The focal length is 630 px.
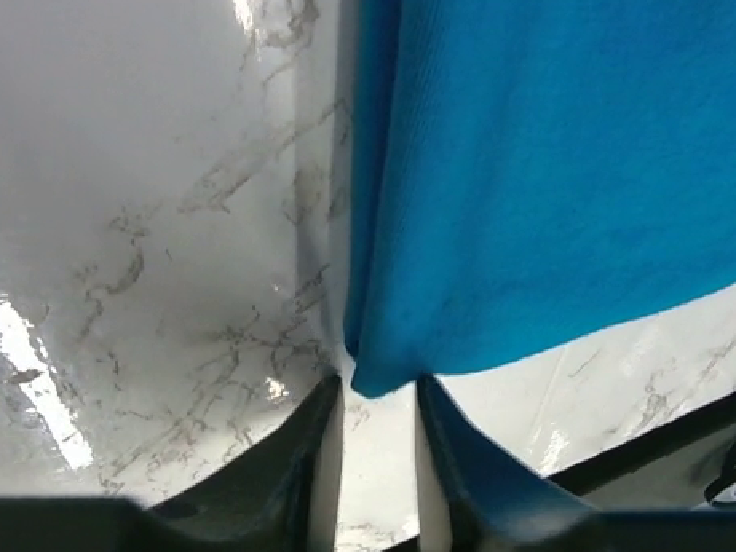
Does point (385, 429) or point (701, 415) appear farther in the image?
point (701, 415)

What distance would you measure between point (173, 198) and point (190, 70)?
0.067ft

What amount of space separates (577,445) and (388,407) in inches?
4.69

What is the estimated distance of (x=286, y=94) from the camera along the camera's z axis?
0.314 ft

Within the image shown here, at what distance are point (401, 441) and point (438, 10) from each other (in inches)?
4.88

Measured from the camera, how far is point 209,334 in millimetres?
120

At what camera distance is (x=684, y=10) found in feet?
0.372

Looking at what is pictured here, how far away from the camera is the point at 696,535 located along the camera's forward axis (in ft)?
0.104

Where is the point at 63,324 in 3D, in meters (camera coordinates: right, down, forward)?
(-0.051, 0.008, 0.104)

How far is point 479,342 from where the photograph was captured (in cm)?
15.6

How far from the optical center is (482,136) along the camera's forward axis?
0.114 metres

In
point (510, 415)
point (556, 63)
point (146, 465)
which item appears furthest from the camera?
point (510, 415)

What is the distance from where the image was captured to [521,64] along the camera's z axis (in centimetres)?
10.7

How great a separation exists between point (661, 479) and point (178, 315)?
0.311 meters

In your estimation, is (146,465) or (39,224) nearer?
(39,224)

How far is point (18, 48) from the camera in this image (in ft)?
0.252

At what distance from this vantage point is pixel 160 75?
0.086 metres

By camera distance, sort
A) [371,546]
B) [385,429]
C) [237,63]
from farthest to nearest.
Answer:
[371,546] > [385,429] > [237,63]

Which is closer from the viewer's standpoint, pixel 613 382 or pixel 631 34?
pixel 631 34

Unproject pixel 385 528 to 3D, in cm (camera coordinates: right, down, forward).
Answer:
(0.6, 9.1, 21.9)

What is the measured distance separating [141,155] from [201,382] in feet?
0.175

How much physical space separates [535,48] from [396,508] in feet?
0.524

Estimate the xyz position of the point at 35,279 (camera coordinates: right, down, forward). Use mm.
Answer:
(-51, 1, 97)
